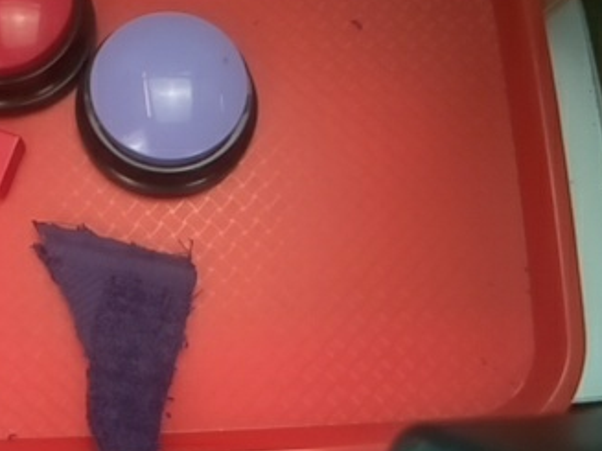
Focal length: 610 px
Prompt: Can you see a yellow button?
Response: no

Prompt: Can you see the red tray?
Response: yes

Prompt: What's the distance to the purple button at column 170, row 92 from the camera position?
Response: 10.8 in

Prompt: At which pixel can you see a red button, and how far away, in inches?
Response: column 4, row 10, 10.4 in

